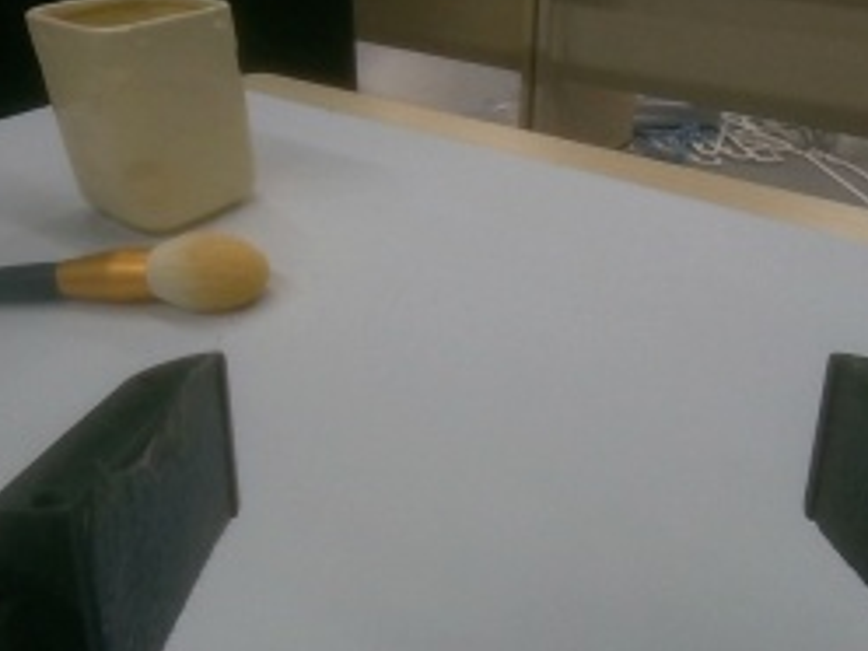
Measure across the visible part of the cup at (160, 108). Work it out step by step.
Real size ≈ 9.7 cm
Endpoints: (61, 125), (244, 94)
Size in the image = √((244 - 61)² + (125 - 94)²) = 186 px
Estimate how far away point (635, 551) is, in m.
0.239
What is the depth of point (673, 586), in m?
0.228
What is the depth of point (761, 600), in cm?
22.4
